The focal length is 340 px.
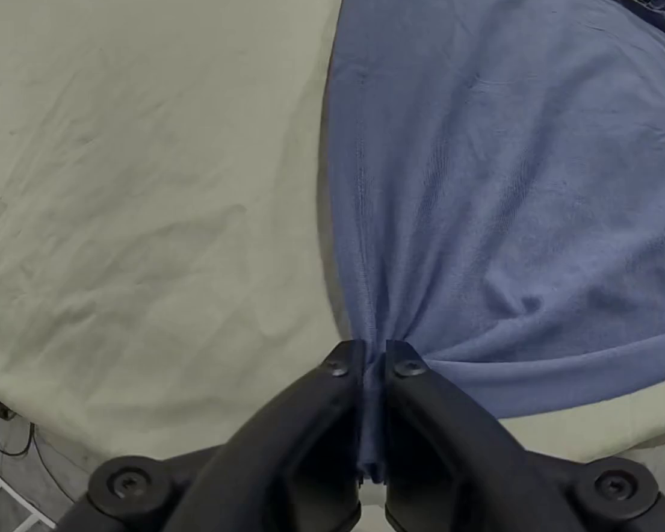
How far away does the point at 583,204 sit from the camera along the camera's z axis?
0.167 m

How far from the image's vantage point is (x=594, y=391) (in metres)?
0.149

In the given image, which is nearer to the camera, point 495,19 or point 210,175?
point 210,175

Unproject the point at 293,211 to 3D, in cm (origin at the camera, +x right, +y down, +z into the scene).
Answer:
(-1.8, -2.5, 15.7)

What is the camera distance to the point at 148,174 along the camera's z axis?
155 mm

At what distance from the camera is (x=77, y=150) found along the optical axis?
16.0cm

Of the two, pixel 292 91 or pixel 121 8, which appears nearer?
pixel 292 91

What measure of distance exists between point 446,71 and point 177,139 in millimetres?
170

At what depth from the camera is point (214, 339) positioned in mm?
140

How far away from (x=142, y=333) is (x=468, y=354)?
14.7 cm

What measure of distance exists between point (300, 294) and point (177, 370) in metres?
0.064

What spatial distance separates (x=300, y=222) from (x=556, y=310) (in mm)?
136

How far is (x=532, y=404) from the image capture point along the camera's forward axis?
150 millimetres

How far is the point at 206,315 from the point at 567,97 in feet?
0.878

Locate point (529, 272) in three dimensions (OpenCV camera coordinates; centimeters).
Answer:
(10.1, 0.7, 15.8)

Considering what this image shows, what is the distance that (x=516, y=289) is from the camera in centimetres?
15.5

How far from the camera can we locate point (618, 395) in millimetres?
149

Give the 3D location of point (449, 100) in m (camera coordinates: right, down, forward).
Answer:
(0.070, -0.099, 0.180)

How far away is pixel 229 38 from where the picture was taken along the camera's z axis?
0.191m

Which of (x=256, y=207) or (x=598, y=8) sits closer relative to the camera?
(x=256, y=207)

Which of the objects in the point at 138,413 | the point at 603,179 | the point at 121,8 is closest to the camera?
the point at 138,413

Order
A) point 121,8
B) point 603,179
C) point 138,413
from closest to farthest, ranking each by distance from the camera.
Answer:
point 138,413, point 603,179, point 121,8

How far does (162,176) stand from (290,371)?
11.0 centimetres
